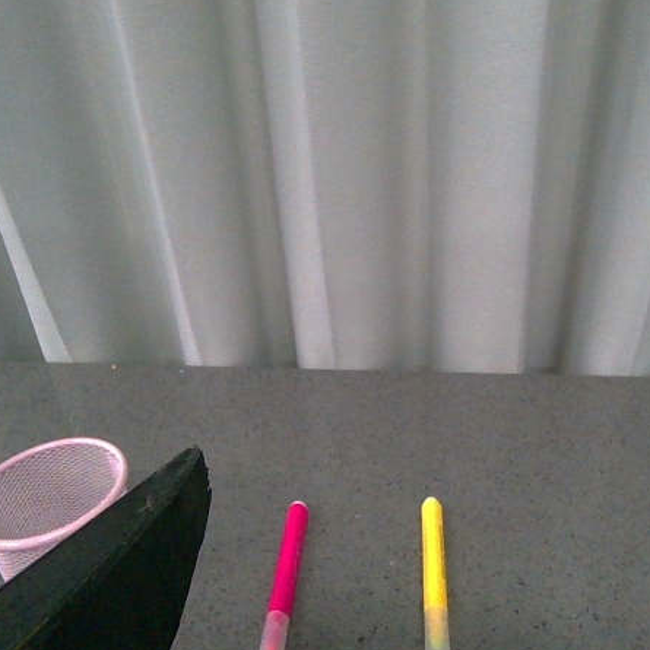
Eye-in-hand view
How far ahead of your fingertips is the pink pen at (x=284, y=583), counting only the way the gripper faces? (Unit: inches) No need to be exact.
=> 7 in
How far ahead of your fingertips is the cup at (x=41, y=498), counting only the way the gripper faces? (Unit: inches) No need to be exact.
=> 8 in
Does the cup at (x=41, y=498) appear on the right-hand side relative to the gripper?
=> no
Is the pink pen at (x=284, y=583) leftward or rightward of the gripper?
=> left
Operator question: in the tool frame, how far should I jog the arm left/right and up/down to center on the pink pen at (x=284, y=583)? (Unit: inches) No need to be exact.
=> 3 in left and 11 in down
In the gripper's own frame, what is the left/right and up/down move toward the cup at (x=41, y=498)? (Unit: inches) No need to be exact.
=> 9 in left and 8 in down
